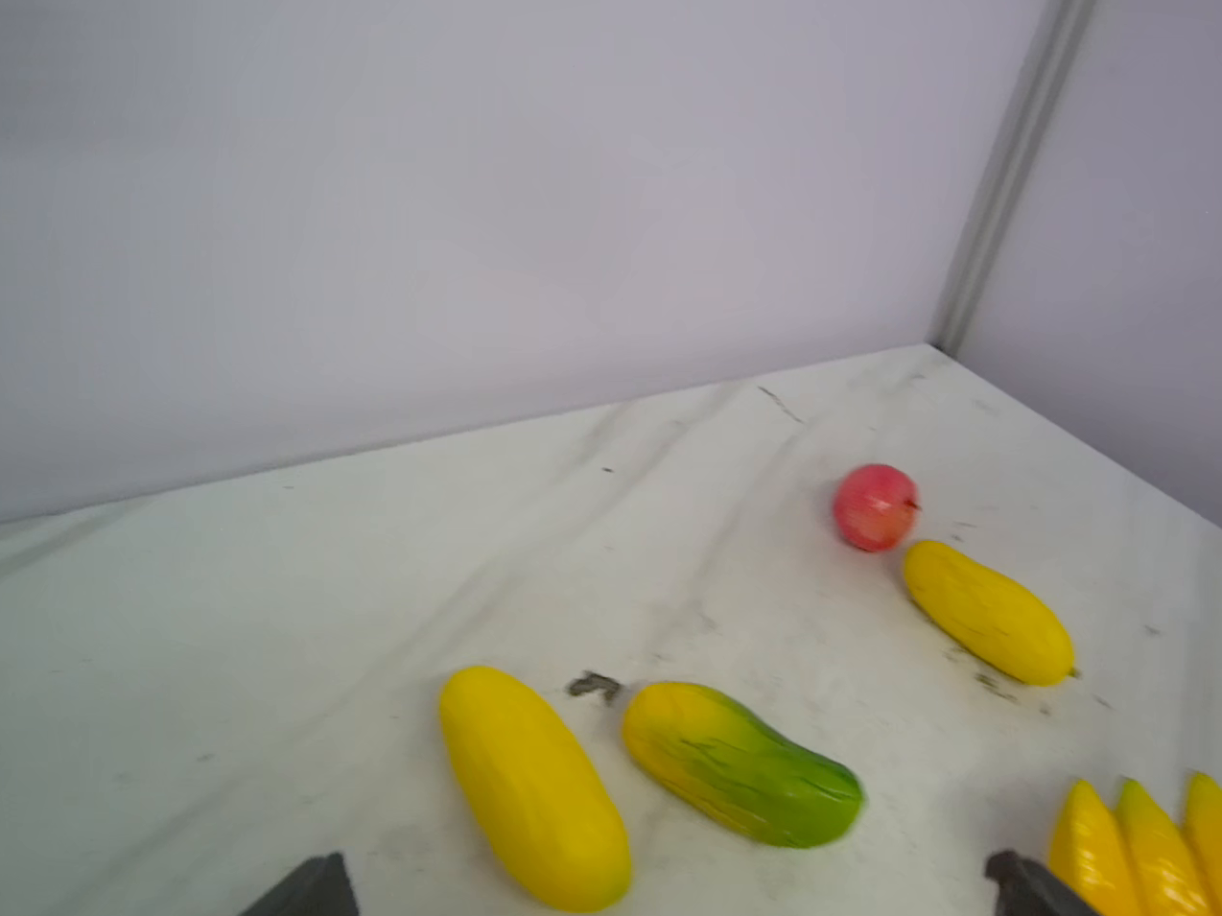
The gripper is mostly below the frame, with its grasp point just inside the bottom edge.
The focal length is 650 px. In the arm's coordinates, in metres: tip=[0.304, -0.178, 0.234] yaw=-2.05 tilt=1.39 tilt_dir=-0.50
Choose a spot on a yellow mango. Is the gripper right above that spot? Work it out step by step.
Yellow mango: at (549, 816)
Spot straight below the gripper: below the image
Gap right in the image ≈ -0.034 m
Gap up in the image ≈ 0.106 m
Image right, in the arm's axes = (cos(yaw), sin(yaw)) = (cos(-2.05), sin(-2.05)) = (-0.461, -0.887)
Image up, in the arm's axes = (-sin(yaw), cos(yaw)) = (0.887, -0.461)
Move = gap right × image right + gap up × image up = -0.034 × (-0.461, -0.887) + 0.106 × (0.887, -0.461) = (0.110, -0.019) m
Goal = tip + move = (0.304, -0.178) + (0.110, -0.019) = (0.414, -0.197) m
Length of the move = √(0.110² + (-0.019)²) = 0.112 m
Lined up (within 0.02 m)? 0.112 ≥ 0.02, so no
